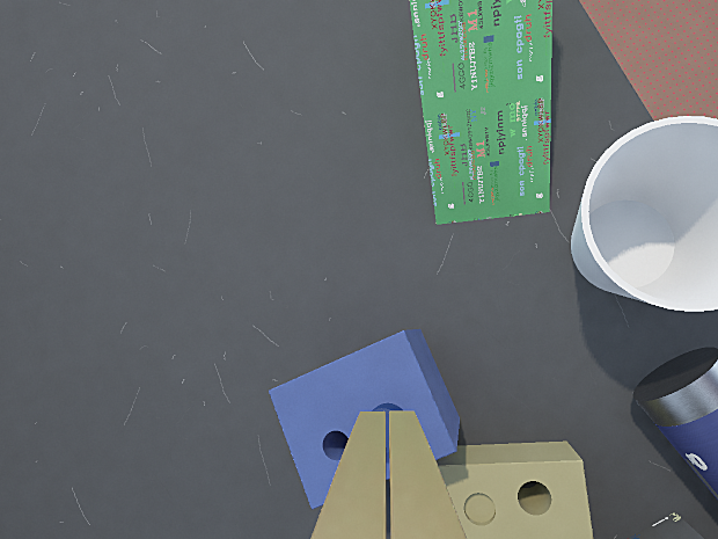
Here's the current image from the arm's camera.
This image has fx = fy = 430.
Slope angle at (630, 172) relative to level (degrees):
80°
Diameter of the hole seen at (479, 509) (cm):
1.6 cm
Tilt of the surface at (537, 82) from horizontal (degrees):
36°
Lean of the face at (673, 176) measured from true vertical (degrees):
10°
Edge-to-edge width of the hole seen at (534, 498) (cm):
1.7 cm
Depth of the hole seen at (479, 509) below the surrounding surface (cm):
0.4 cm
